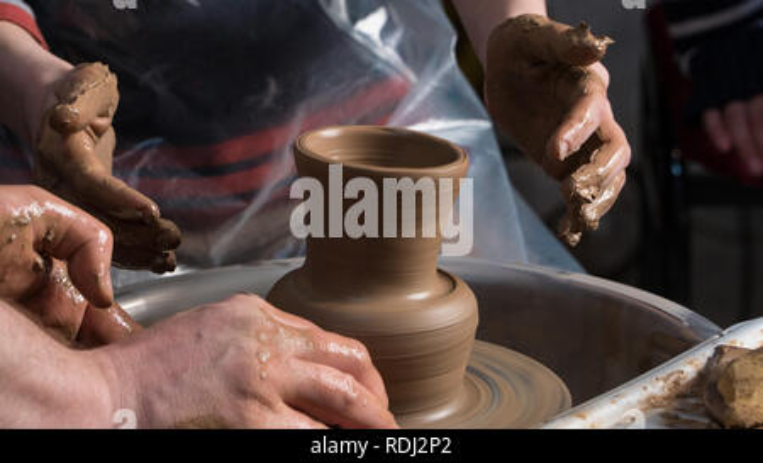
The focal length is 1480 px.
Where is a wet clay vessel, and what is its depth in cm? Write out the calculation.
Location: (407, 289)
Endpoints: (319, 129), (482, 424)
Size in pixels = √((482 − 319)² + (424 − 129)²) = 337 px
Physical size ≈ 20.1 cm
Distance from the camera = focal length × physical size / size in pixels = 1480 × 20.1 / 337 = 88.3 cm
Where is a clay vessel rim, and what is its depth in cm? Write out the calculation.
Location: (387, 170)
Endpoints: (294, 143), (468, 161)
Size in pixels = √((468 − 294)² + (161 − 143)²) = 175 px
Physical size ≈ 10.2 cm
Distance from the camera = focal length × physical size / size in pixels = 1480 × 10.2 / 175 = 86.3 cm
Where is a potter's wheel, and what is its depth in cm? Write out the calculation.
Location: (504, 319)
Endpoints: (122, 289), (712, 334)
Size in pixels = √((712 − 122)² + (334 − 289)²) = 592 px
Physical size ≈ 40.8 cm
Distance from the camera = focal length × physical size / size in pixels = 1480 × 40.8 / 592 = 102.0 cm
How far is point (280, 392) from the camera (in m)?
0.742
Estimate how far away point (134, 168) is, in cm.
116.1
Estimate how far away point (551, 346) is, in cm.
102.7
